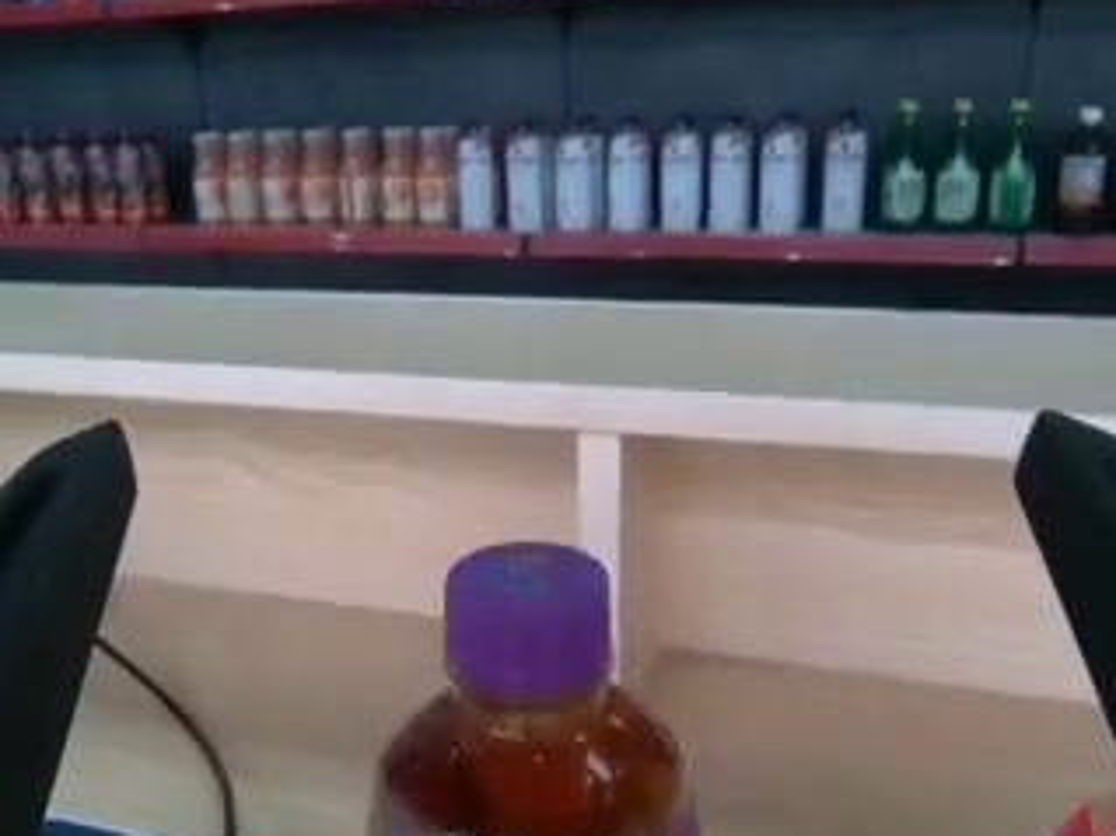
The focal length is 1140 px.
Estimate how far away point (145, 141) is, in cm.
195.2
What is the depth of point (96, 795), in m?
0.476
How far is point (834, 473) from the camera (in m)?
0.479
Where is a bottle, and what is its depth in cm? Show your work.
Location: (1082, 155)
Endpoints: (1082, 106), (1082, 232)
Apparent size = 232 - 106 = 126 px
Actual size ≈ 17.5 cm
Distance = focal length × actual size / apparent size = 1140 × 17.5 / 126 = 158.3 cm
